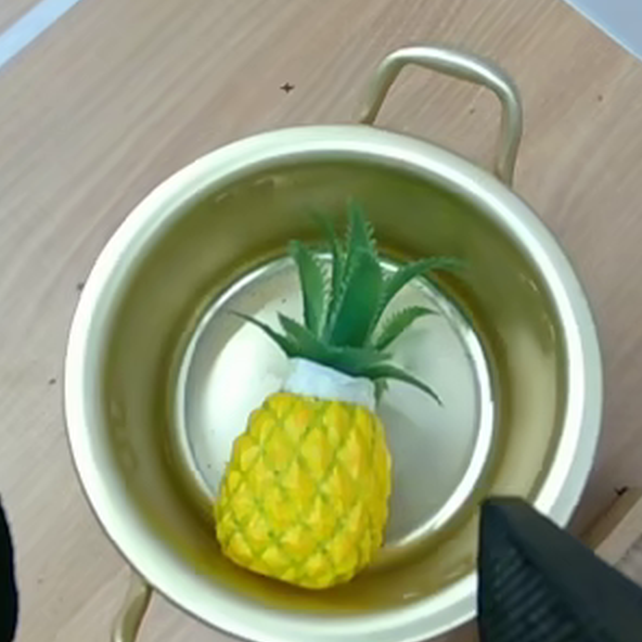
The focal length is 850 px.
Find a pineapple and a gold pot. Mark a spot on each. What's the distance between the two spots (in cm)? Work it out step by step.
Pineapple: pixel (306, 480), depth ≈ 26.5 cm
Gold pot: pixel (168, 374), depth ≈ 31.5 cm
Offset in the image plane ≈ 6.1 cm
Depth offset = 31.5 - 26.5 = 5.0 cm
Straight-line distance = √(offset in the image plane² + depth offset²) = √(6.1² + 5.0²) = 7.9 cm
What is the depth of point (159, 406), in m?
0.307
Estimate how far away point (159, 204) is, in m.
0.274
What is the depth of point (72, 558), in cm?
31.4
